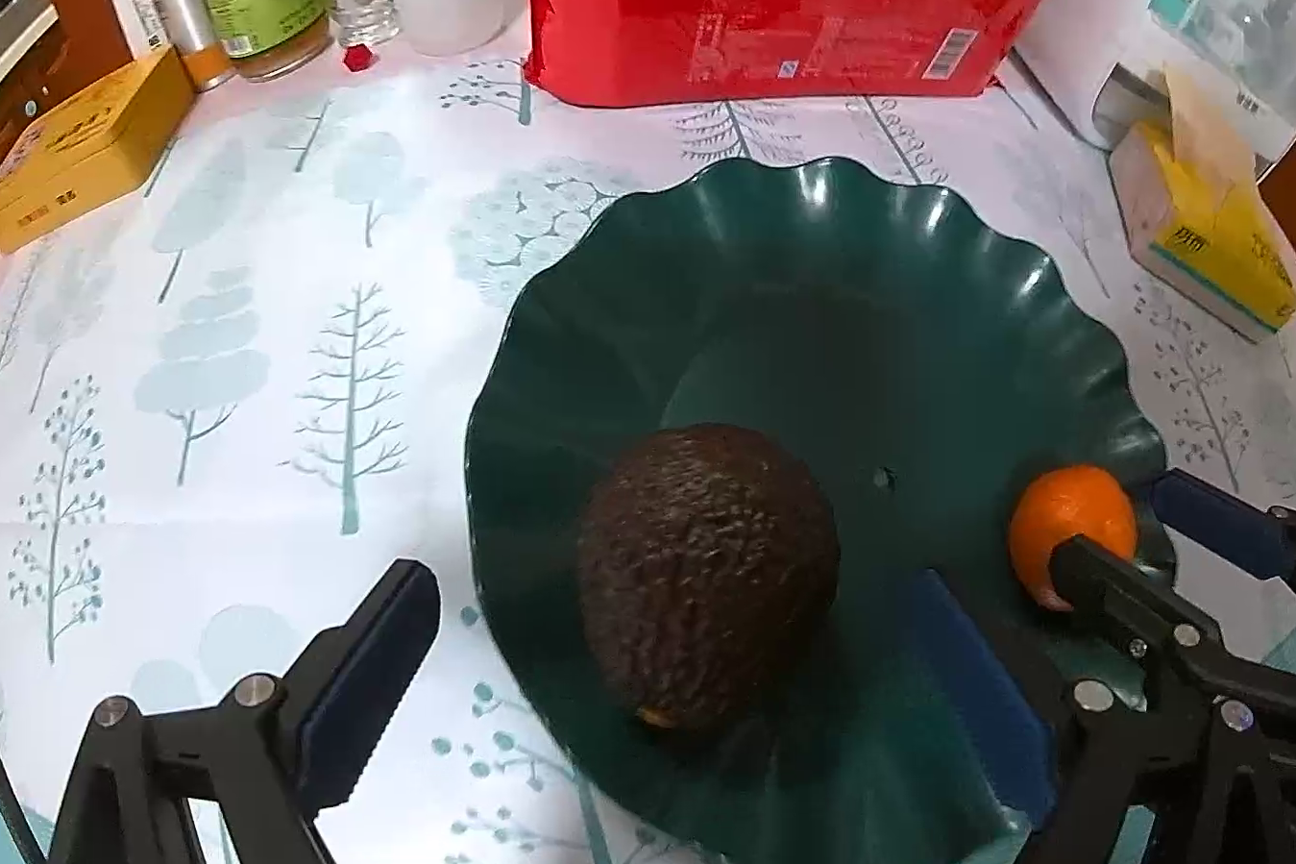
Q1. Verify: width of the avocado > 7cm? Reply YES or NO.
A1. NO.

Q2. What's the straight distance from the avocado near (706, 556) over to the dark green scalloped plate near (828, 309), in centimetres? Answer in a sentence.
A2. Measured in 3D, the distance from the avocado near (706, 556) to the dark green scalloped plate near (828, 309) is 12.2cm.

